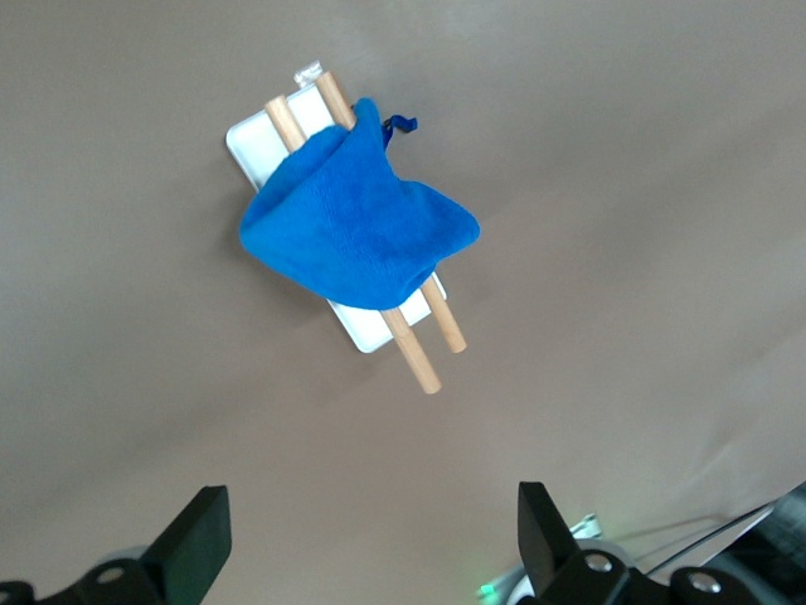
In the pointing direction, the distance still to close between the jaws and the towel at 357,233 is 6.5 inches.
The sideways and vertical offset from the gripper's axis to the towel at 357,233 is 0.9 inches left and 3.8 inches up.
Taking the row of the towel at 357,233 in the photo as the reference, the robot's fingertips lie below it.
